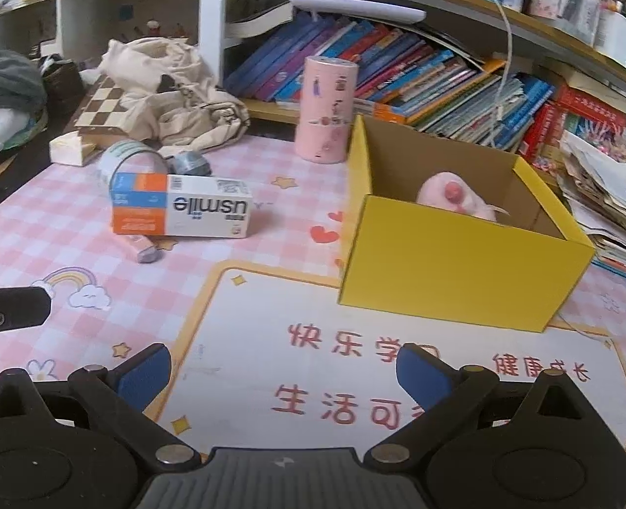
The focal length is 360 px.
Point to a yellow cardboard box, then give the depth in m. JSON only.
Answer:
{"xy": [457, 267], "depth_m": 0.306}

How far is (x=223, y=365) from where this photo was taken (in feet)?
0.91

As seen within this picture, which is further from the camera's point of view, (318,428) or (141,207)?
(141,207)

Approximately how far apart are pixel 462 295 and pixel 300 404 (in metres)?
0.18

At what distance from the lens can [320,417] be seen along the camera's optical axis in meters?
0.25

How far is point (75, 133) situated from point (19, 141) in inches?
4.89

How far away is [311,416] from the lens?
0.25m

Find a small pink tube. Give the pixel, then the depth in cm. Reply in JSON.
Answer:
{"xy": [144, 247], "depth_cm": 34.5}

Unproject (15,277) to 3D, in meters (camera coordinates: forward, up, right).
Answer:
(0.298, -0.024, -0.315)

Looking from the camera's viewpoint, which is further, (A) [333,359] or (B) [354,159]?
(B) [354,159]

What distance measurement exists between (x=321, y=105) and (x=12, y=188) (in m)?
0.50

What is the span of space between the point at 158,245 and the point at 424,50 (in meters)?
0.57

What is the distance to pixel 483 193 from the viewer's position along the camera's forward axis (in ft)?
1.58

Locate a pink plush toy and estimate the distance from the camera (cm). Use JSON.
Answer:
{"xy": [452, 198], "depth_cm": 41.0}

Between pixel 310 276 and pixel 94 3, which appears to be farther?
pixel 94 3

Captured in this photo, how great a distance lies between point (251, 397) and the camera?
25.8cm

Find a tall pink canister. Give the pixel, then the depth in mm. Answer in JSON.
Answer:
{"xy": [327, 110], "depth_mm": 529}

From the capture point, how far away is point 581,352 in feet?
1.10

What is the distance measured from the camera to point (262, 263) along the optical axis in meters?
0.38

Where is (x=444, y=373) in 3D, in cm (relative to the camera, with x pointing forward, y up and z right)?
(9.8, -3.4, 3.9)

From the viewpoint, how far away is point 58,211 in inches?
15.57
